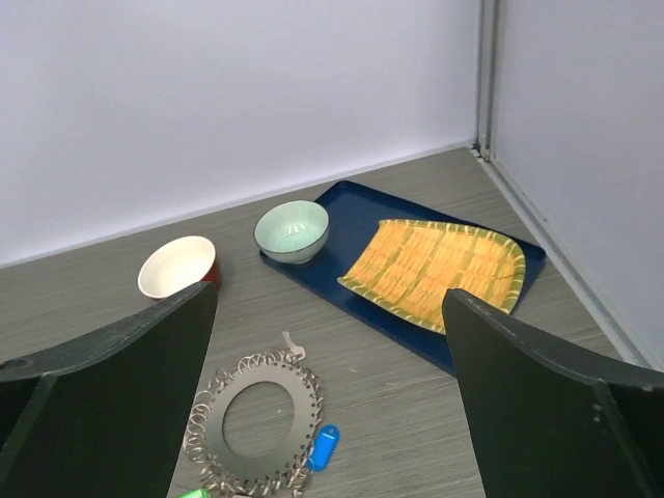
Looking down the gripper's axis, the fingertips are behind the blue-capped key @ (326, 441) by 3 cm.
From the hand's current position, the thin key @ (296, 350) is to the left.
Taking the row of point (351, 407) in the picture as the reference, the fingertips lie above it.
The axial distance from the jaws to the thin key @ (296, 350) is 15 cm.
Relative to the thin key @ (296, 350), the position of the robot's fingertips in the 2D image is higher.
